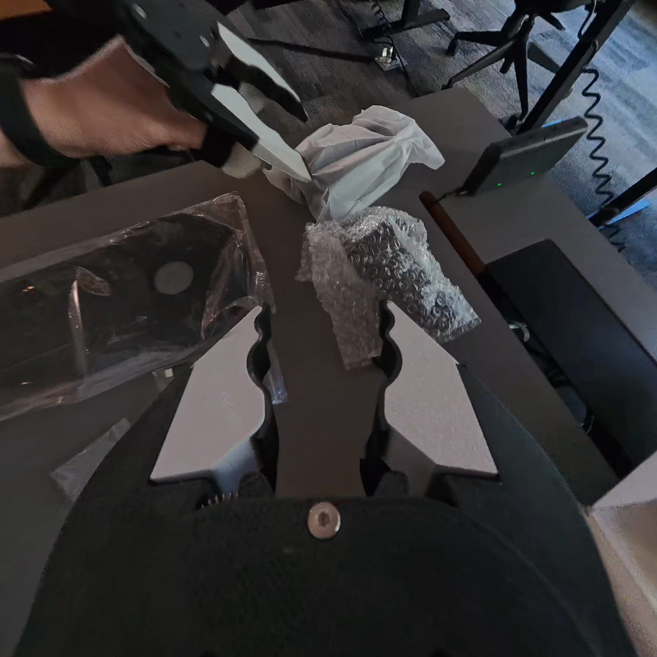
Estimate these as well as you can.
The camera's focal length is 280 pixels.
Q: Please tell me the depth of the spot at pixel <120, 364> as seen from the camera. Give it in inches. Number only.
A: 10.0
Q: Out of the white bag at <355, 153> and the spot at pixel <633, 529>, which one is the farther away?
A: white bag at <355, 153>
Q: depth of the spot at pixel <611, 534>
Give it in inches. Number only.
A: 6.2
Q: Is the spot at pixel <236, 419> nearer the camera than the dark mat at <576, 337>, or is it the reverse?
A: spot at pixel <236, 419>
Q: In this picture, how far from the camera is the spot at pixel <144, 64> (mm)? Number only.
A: 183
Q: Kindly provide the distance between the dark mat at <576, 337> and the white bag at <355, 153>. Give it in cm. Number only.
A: 29.8
